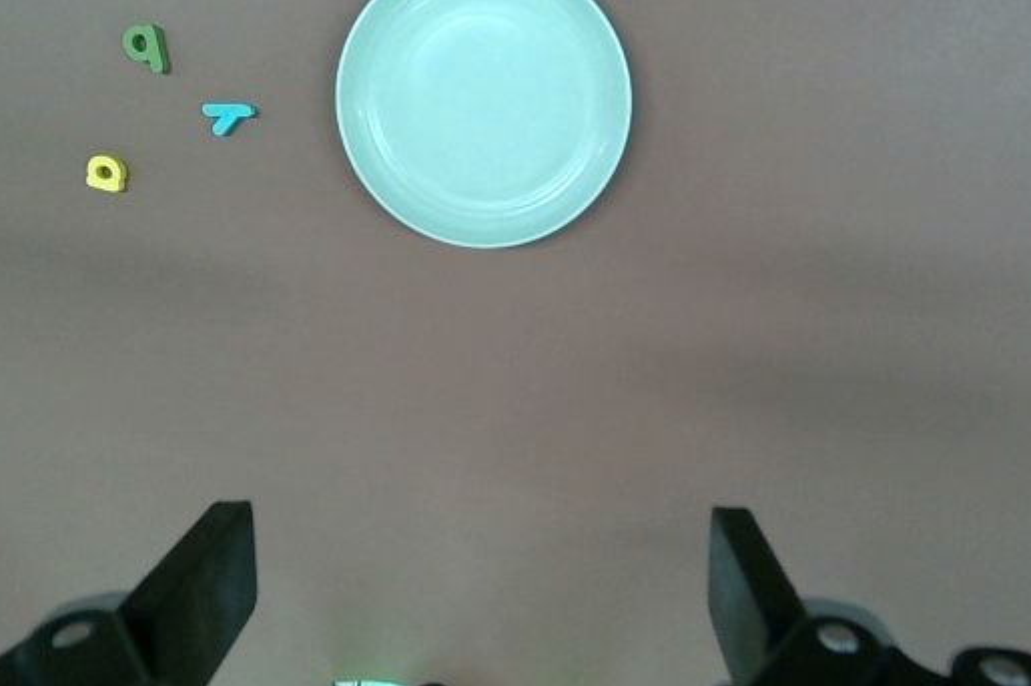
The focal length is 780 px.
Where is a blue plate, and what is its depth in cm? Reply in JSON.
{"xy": [484, 103], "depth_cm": 54.2}
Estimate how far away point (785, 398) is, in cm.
59.4
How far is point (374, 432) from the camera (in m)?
0.613
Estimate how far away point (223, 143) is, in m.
0.559
